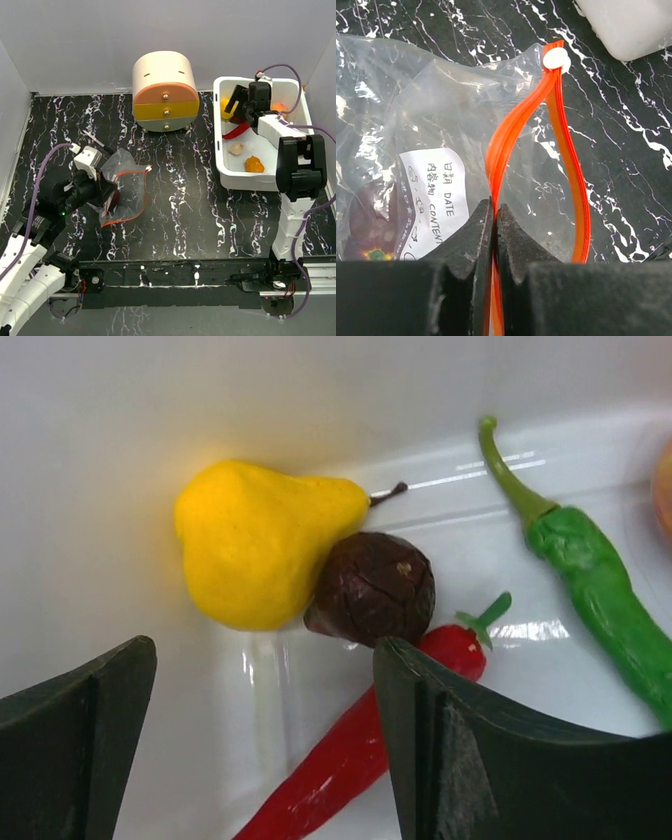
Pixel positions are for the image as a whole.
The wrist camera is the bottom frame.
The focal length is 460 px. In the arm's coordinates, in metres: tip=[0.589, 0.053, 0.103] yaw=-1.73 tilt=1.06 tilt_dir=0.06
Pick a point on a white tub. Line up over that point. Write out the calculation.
White tub: at (31, 462)
Where the gripper would land: (326, 648)
Gap right in the picture ≈ -0.063 m
Gap up in the picture ≈ 0.057 m
Picture right, in the arm's axes = (cos(yaw), sin(yaw)) = (cos(-1.73), sin(-1.73)) = (-0.159, -0.987)
Picture up, in the arm's axes = (-sin(yaw), cos(yaw)) = (0.987, -0.159)
Move = gap right × picture right + gap up × picture up = -0.063 × (-0.159, -0.987) + 0.057 × (0.987, -0.159) = (0.066, 0.053) m
Goal = tip + move = (0.589, 0.053) + (0.066, 0.053) = (0.655, 0.106) m
Distance to move = √(0.066² + 0.053²) = 0.085 m
Already lined up (within 0.02 m)? 0.085 ≥ 0.02, so no
